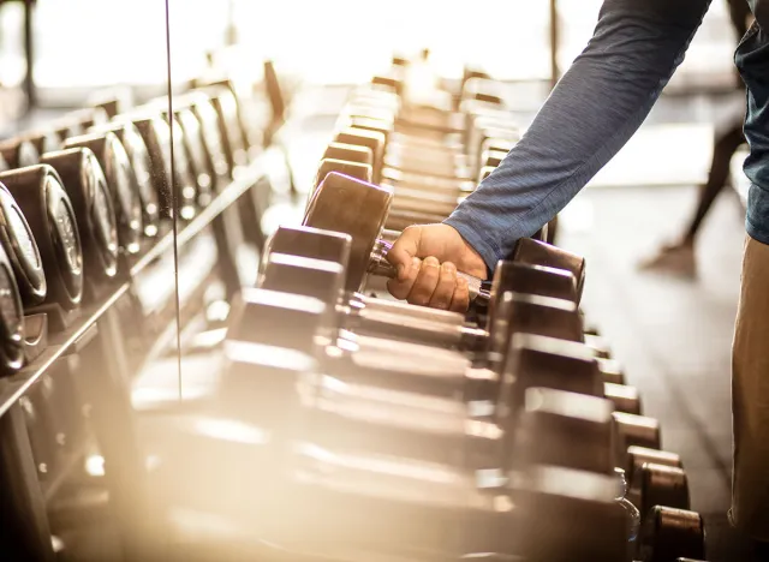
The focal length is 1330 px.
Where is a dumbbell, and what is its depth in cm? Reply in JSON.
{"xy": [364, 376], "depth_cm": 113.2}
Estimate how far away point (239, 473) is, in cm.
95.0
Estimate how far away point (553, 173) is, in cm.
144.2
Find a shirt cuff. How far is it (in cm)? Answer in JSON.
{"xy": [476, 241], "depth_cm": 138.1}
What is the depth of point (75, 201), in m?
1.976
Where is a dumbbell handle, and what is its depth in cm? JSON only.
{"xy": [392, 273], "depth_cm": 135.8}
